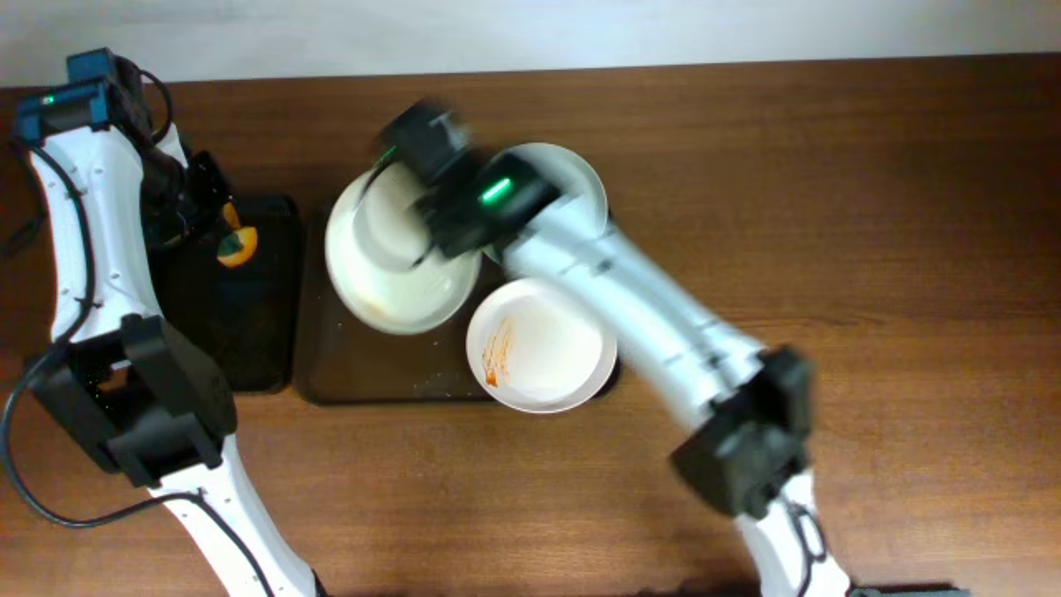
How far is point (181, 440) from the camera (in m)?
0.551
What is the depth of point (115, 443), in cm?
53.8
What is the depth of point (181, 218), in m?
0.746
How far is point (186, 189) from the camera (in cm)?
72.9
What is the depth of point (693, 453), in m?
0.506
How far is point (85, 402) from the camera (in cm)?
50.7
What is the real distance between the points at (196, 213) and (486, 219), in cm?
37.1
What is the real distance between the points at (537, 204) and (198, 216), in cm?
40.3
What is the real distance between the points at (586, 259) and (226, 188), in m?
0.427
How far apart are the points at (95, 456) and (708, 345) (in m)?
0.435
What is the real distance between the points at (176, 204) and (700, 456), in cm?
54.2
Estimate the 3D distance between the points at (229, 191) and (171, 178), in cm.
6.1
